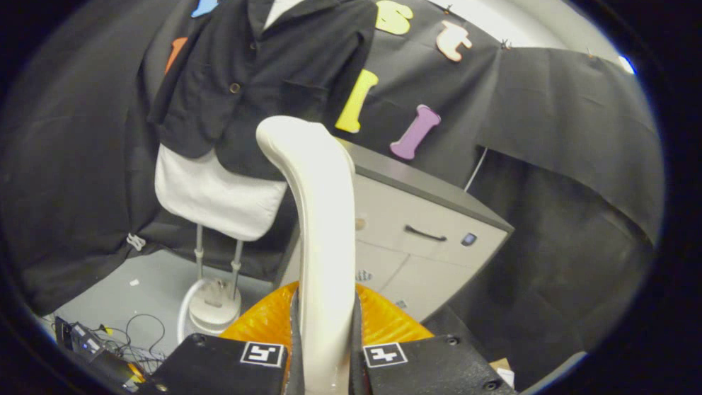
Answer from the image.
**Can you tell how much farther the camera is from the white shirt at column 211, row 193 than from the black jacket at column 257, row 69?**
68 mm

**If I'm looking through this camera, how far away is the garment steamer at column 317, row 218?**
121 mm

**Which one is closer to the lens, the point at column 398, row 279 or the point at column 506, row 169, in this image?**
the point at column 398, row 279

**Along the camera's optical axis, how much farther is the point at column 255, row 225 than the point at column 387, row 356?**
431 mm

**What's the depth of the point at column 421, row 163 in this frame?**
1076 mm

**The black jacket at column 257, row 69 is how far from the white shirt at column 211, row 193?**
332 mm

